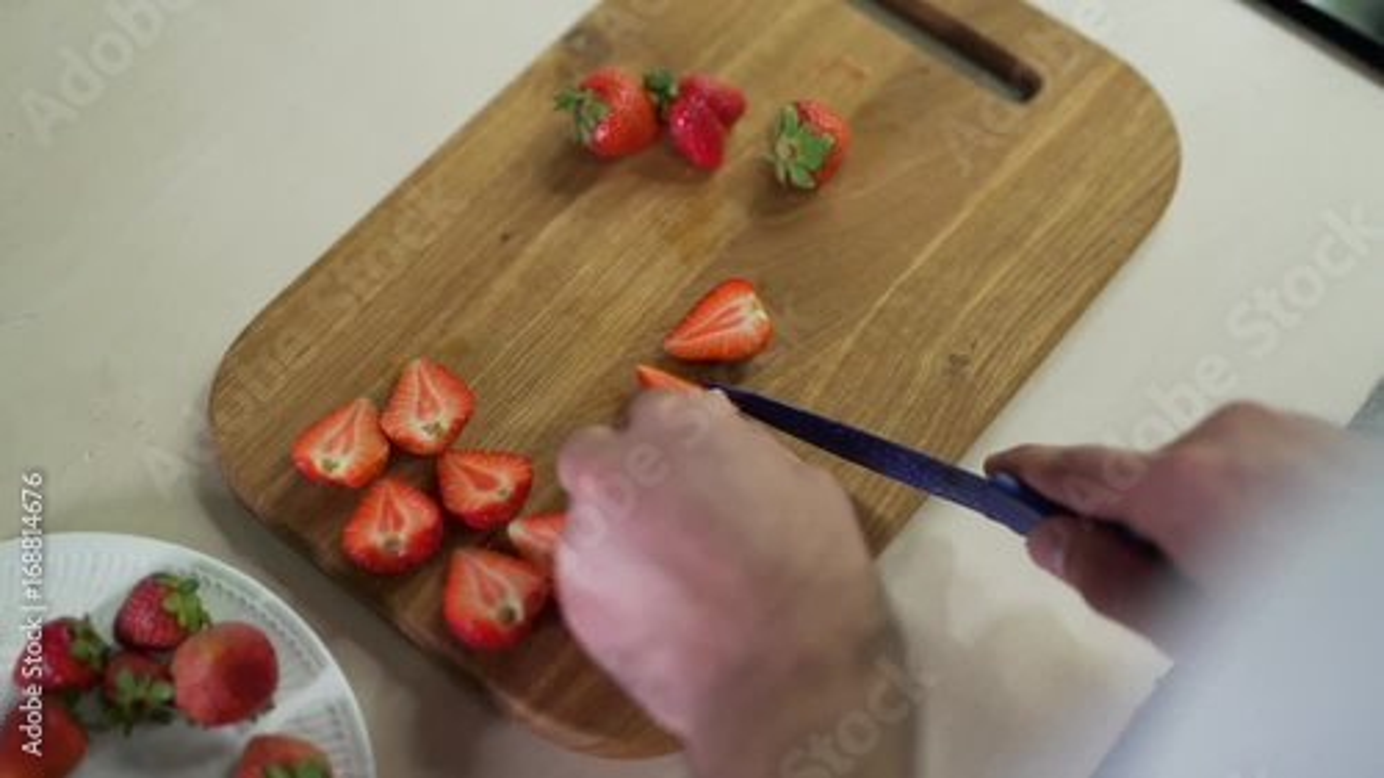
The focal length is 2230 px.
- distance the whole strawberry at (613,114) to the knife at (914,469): 202 mm
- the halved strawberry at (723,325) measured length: 40 mm
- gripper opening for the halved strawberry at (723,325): 27 mm
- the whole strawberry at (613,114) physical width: 33 mm
